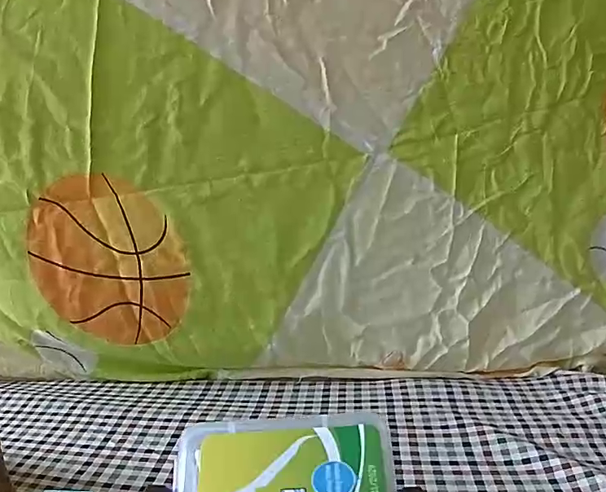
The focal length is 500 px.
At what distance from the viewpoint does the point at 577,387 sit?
41.1 centimetres

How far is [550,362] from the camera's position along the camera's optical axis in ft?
1.47

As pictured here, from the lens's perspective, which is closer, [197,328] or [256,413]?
[256,413]

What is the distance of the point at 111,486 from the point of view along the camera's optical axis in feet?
0.93

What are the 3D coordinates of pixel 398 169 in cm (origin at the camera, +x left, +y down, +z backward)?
(-8.2, -6.8, -42.9)

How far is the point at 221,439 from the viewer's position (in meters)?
0.11

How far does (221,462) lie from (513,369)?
417 mm

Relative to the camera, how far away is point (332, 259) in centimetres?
43.4

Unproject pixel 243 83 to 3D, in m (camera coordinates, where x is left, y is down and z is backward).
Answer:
(0.048, -0.142, -0.415)

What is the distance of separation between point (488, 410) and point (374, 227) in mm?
184

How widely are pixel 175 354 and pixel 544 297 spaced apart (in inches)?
13.97

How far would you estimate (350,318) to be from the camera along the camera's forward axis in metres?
0.44

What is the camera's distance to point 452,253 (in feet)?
1.44

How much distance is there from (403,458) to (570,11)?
0.46 metres

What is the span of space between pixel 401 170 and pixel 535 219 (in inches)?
5.35

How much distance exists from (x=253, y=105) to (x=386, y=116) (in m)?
0.11

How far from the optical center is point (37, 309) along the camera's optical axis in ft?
1.40

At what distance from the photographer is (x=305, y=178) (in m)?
0.43

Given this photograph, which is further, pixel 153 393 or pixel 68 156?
pixel 153 393

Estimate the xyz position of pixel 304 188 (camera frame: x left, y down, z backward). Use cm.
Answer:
(-0.1, -4.9, -42.7)
